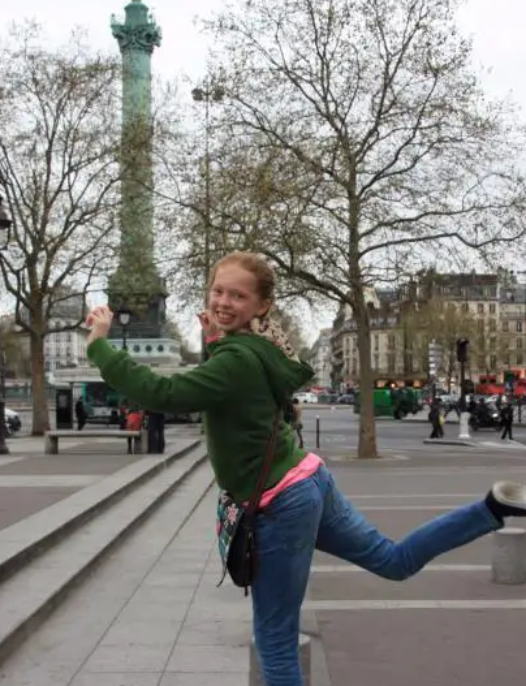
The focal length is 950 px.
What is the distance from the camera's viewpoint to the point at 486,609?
6.65 metres

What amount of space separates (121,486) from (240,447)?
10427 millimetres

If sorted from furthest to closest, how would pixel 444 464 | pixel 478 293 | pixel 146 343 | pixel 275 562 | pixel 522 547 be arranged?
pixel 146 343
pixel 478 293
pixel 444 464
pixel 522 547
pixel 275 562

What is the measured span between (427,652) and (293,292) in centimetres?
1859

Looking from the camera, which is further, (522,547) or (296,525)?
(522,547)

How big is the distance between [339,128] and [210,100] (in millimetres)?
3340

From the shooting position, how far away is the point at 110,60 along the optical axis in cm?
3259

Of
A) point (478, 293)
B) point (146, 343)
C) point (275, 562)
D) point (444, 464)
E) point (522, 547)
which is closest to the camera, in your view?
point (275, 562)

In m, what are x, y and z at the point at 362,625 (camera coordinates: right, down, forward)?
(0.67, 1.90, 6.30)

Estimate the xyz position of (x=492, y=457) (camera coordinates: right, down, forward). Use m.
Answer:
(6.07, 3.03, 25.01)

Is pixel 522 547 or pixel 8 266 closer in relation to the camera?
pixel 522 547

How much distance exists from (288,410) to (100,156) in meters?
30.2

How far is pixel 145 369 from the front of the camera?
9.30ft

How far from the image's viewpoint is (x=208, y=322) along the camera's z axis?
3104 millimetres

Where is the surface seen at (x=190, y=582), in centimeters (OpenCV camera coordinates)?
(-59, 195, 762)

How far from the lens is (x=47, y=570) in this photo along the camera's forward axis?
7349mm

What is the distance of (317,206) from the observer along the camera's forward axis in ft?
76.2

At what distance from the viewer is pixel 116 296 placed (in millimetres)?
31932

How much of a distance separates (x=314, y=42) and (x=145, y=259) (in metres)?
8.59

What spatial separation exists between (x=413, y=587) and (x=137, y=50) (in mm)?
60290

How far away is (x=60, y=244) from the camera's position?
106 feet

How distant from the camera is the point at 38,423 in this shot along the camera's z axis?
34.3 meters
